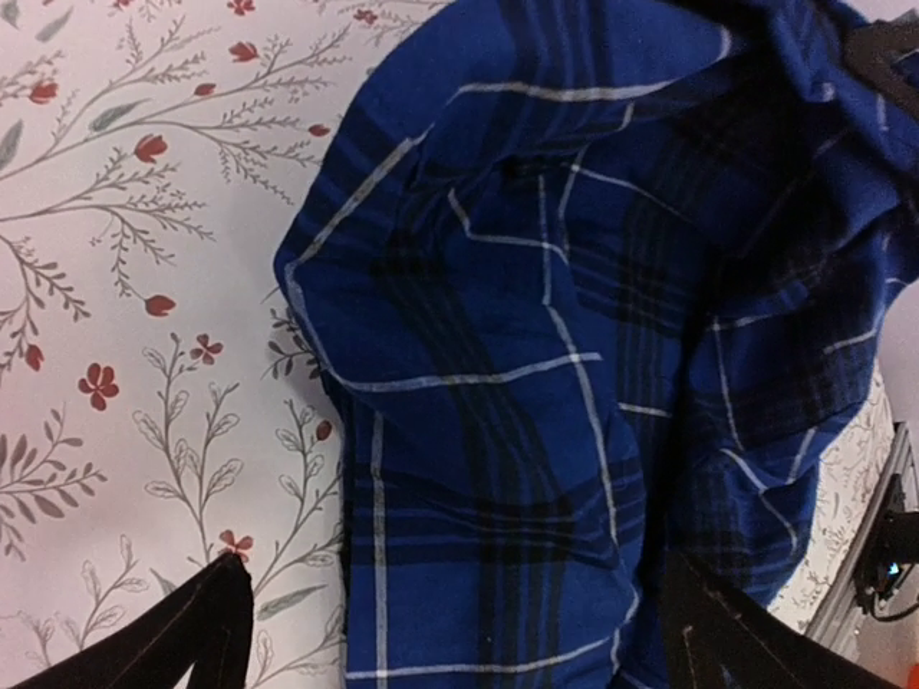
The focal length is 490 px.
Question: If the gripper moves 8 centimetres in the direction it points, is it still short of the cloth @ (598, 251), or not?
Answer: yep

Question: How far should you strafe to line up with the cloth @ (598, 251)? In centimetres, please.
Answer: right by 7.4

Question: From the hand camera, give the cloth @ (598, 251)'s vertical offset from the gripper centerline. In centimetres, please.
Answer: up by 2.1

